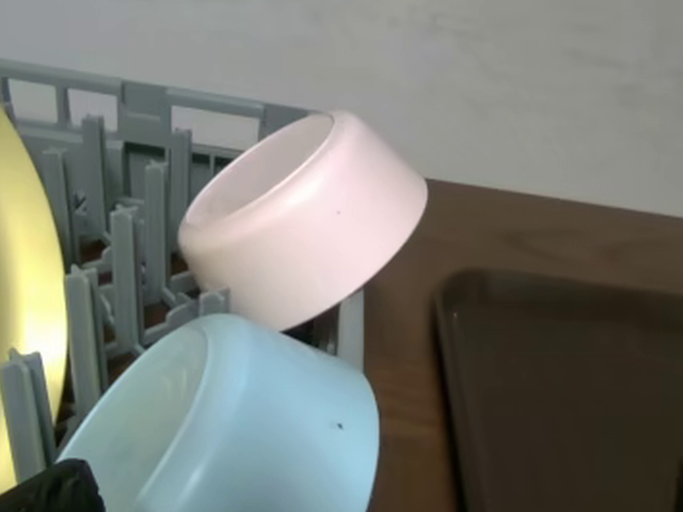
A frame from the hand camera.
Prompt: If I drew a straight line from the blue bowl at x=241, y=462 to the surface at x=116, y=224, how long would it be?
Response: Close to 7.0 inches.

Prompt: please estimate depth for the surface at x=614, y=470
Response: Maybe 12.4 inches.

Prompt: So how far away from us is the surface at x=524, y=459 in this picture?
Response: 12.5 inches or so.

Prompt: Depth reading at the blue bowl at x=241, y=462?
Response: Estimated at 5.9 inches.

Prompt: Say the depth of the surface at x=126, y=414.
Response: I'd say 7.0 inches.

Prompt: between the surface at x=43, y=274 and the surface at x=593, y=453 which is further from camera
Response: It's the surface at x=593, y=453.

